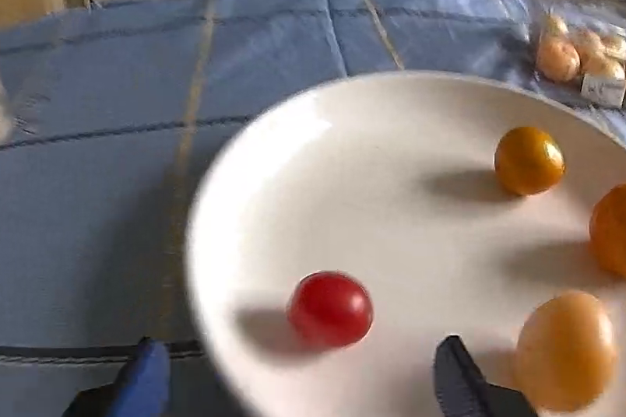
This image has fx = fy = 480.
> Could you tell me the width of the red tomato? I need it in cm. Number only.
3.1
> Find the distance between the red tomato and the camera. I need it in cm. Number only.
17.0
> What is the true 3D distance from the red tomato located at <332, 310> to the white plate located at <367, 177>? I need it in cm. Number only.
10.8
